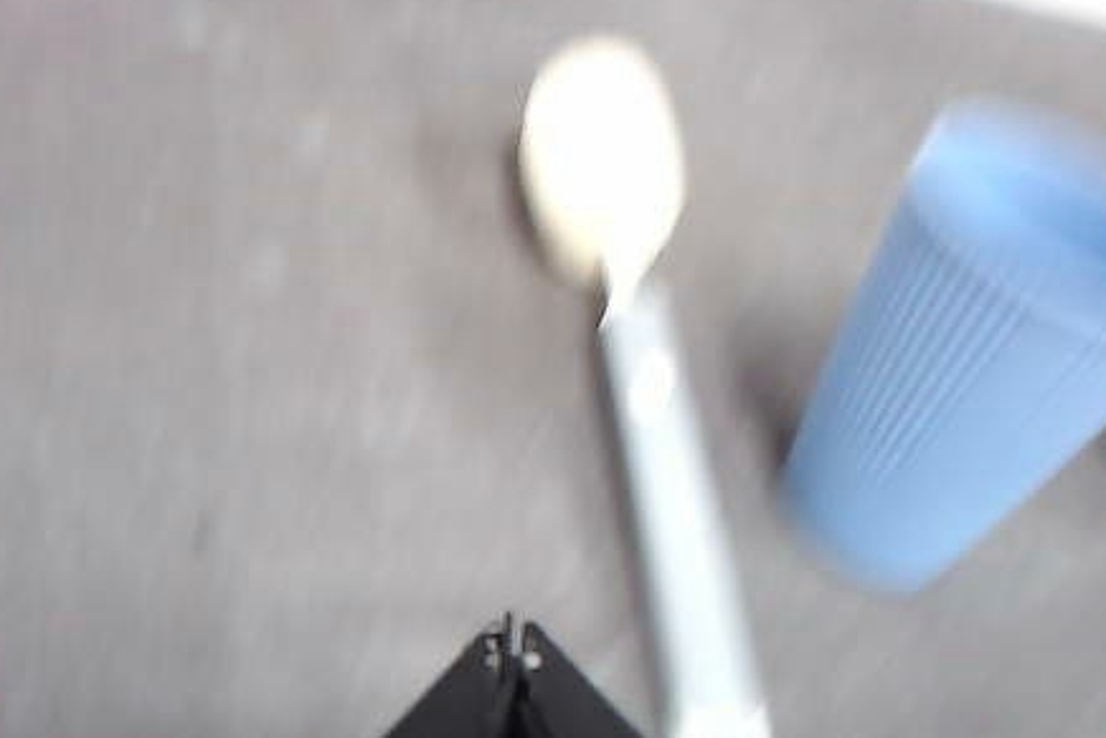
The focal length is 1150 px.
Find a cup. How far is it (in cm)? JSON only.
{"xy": [1036, 287], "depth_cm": 26.3}
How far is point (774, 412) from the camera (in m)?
0.385
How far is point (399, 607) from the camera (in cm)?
27.8
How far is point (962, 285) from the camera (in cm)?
27.4
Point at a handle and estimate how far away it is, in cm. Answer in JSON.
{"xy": [714, 708], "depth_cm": 27.5}
